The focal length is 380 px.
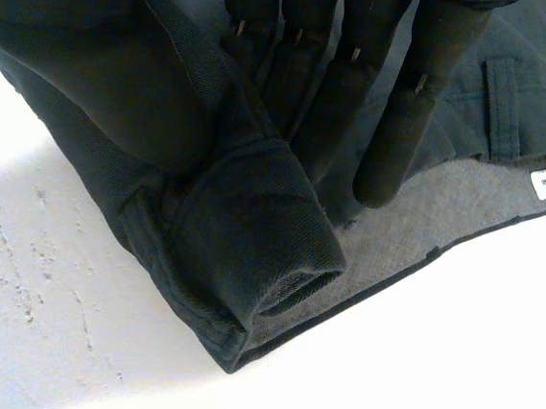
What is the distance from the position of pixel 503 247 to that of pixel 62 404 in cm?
22.7

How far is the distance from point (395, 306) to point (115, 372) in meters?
0.132

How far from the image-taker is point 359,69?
128 millimetres

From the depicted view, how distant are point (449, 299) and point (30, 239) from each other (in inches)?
7.87

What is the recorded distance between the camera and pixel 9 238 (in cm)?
14.7

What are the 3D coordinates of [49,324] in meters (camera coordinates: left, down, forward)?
(0.090, 0.048, 0.148)

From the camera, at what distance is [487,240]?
208 millimetres

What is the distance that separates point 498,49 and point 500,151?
6.3 centimetres

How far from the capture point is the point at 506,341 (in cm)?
20.2

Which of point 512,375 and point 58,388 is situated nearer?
point 58,388

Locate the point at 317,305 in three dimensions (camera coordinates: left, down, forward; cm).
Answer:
(-2.0, 4.6, 17.5)

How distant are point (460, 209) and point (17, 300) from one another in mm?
205

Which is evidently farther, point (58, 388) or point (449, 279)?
point (449, 279)

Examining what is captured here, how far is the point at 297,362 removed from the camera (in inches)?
6.88

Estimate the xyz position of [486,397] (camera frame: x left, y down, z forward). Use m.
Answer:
(-0.110, 0.100, 0.201)

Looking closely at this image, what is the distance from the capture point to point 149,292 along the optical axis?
0.523 ft

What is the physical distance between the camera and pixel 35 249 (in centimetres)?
14.9

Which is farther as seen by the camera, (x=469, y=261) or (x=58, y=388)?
(x=469, y=261)

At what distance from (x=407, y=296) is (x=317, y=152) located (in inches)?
4.01

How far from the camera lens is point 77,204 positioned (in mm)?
155

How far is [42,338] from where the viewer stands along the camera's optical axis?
14.7cm
